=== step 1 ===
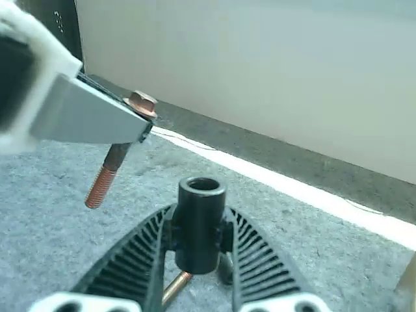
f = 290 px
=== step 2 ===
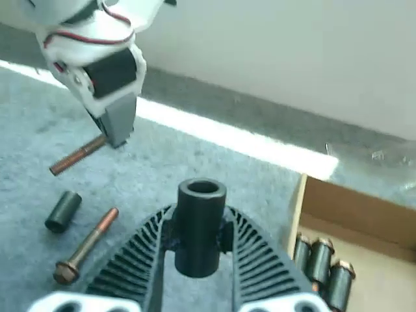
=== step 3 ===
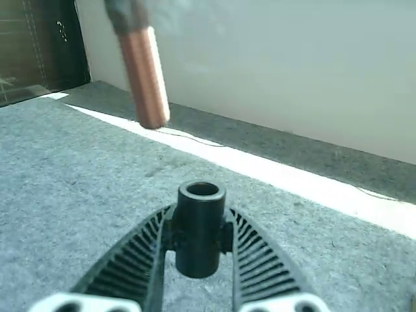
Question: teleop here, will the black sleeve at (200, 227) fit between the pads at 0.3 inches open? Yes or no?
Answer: no

